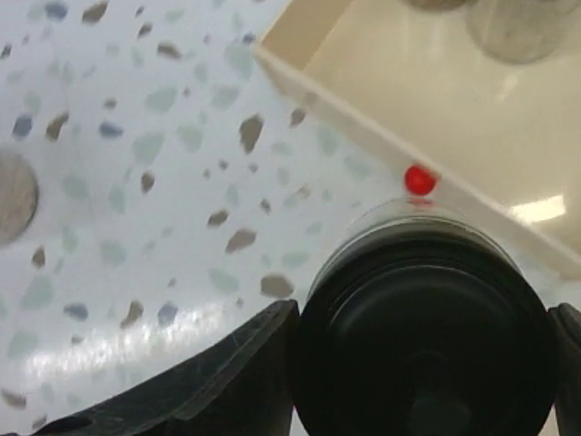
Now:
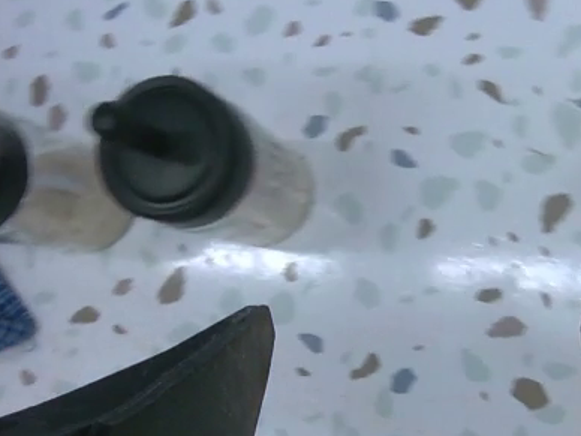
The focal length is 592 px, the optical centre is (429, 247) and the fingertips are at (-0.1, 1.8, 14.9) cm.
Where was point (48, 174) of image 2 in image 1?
out of view
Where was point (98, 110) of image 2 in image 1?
out of view
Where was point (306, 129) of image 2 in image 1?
[14, 132]
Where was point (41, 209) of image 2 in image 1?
out of view
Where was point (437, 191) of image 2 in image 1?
[148, 147]
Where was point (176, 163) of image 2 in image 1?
out of view
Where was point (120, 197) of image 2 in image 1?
out of view
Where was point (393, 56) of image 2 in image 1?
[74, 47]
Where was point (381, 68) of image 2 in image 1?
[67, 60]
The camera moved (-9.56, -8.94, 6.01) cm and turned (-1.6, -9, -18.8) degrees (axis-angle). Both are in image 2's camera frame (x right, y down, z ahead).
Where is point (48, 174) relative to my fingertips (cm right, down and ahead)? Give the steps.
Match in image 1: out of view, so can't triangulate
Depth ≈ 28.2 cm
Right of the camera ≈ -18.4 cm
Down from the camera ≈ -3.5 cm
From the fingertips = (right, down, depth) - fingertips = (-18.4, -3.5, 28.2) - (-0.1, 1.8, 14.9) = (-18.3, -5.3, 13.3) cm
Between the fingers? no
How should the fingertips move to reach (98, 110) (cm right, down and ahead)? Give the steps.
Match in image 1: out of view, so can't triangulate
Depth ≈ 20.6 cm
Right of the camera ≈ -11.7 cm
Down from the camera ≈ -4.8 cm
From the fingertips = (right, down, depth) - fingertips = (-11.7, -4.8, 20.6) - (-0.1, 1.8, 14.9) = (-11.6, -6.6, 5.7) cm
Between the fingers? no
